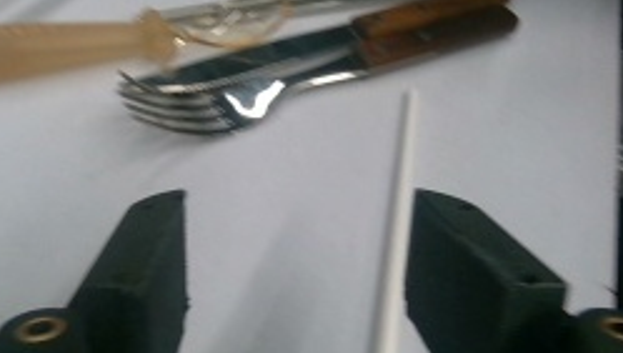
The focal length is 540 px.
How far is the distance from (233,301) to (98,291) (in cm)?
8.9

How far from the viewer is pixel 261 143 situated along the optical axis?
0.638ft

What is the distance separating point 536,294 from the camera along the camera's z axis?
0.073m

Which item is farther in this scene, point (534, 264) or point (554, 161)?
point (554, 161)

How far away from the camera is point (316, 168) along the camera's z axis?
0.637 ft

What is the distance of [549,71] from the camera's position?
0.889ft

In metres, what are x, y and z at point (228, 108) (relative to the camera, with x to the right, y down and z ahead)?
(-0.030, -0.024, 0.196)

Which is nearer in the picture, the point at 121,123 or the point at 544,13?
the point at 121,123

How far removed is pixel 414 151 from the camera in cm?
21.3

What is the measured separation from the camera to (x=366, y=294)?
16.8 cm

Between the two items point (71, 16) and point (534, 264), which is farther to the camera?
point (71, 16)

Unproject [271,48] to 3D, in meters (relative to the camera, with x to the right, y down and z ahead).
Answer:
(-0.017, -0.051, 0.220)

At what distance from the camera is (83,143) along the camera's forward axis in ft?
0.569

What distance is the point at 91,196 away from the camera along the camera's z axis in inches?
6.37

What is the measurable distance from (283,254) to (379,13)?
131 millimetres

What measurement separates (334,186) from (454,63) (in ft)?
0.332

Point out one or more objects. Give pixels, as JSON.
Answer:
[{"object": "white straw", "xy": [394, 261]}]
